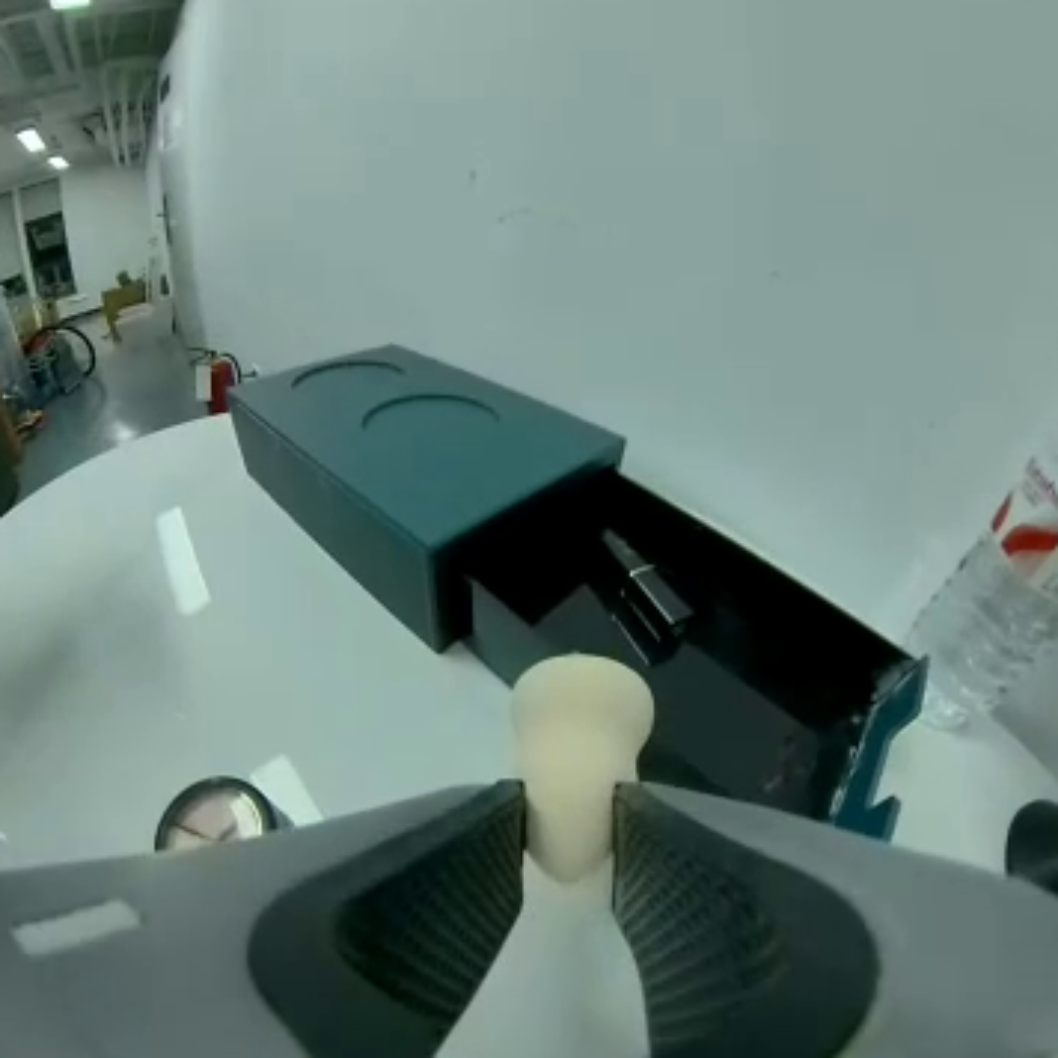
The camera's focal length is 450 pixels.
the cream makeup applicator at x=581, y=720 distance from lens (millimetres):
119
width across the cream makeup applicator at x=581, y=720 (millimetres):
33
